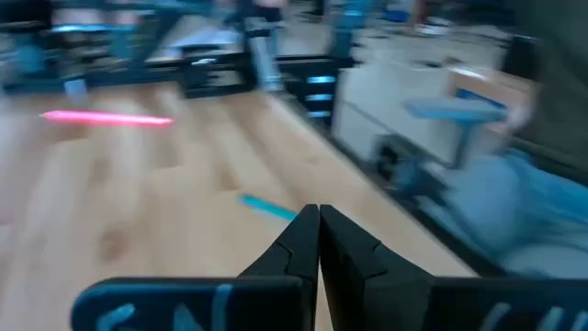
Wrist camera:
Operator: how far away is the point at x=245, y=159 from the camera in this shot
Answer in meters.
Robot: The camera is 0.355 m from the point at x=245, y=159.
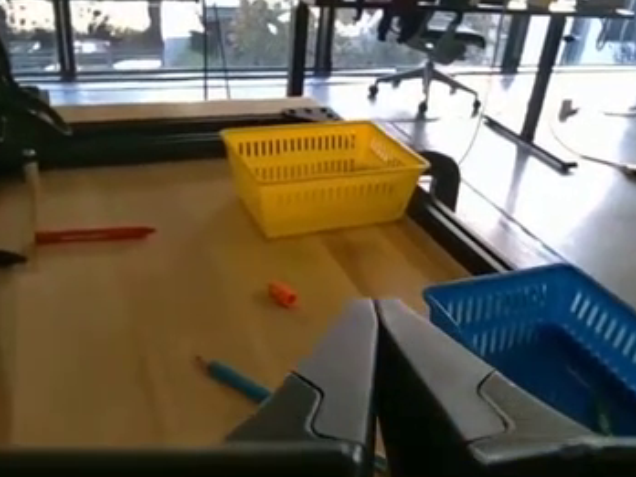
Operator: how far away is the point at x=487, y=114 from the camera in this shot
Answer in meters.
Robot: The camera is 3.466 m from the point at x=487, y=114.
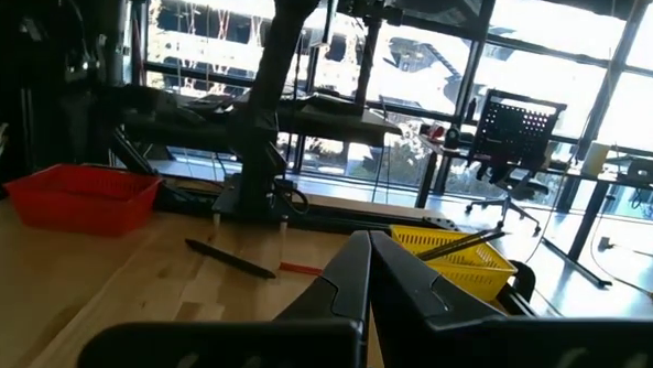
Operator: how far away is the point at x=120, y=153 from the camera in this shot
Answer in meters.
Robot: The camera is 0.555 m from the point at x=120, y=153.
